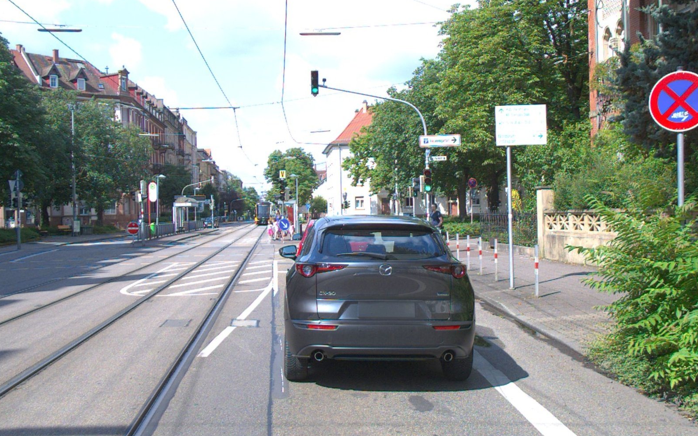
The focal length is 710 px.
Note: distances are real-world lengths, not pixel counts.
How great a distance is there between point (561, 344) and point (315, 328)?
14.1ft

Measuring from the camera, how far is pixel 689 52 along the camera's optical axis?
11.5 meters

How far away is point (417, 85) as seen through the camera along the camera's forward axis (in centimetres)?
4371

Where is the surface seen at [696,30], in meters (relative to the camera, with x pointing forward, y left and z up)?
(10.30, -5.03, 2.59)

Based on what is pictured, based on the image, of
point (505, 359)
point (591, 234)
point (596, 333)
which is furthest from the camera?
point (591, 234)

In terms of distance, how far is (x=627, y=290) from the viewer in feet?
22.2

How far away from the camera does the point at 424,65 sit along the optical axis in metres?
53.0

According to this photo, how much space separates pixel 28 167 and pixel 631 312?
46070mm

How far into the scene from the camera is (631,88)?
488 inches

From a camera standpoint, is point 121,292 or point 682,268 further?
point 121,292

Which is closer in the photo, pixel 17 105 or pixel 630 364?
pixel 630 364

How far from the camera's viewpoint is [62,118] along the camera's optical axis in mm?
63545

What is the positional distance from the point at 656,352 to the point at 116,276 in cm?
1518

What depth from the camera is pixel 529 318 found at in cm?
1115

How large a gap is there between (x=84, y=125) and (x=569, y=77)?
4605 centimetres

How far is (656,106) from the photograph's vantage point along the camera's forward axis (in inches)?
295

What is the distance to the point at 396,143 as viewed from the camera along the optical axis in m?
45.3

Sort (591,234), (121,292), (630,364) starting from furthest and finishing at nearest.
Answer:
(591,234) > (121,292) > (630,364)

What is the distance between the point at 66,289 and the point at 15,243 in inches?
1247

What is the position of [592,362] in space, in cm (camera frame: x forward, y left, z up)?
(797, -273, -154)

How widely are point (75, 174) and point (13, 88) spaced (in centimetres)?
1170

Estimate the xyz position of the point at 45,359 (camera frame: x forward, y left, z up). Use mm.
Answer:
(7810, 3352, -1488)

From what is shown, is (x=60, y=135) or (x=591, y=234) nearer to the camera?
(x=591, y=234)
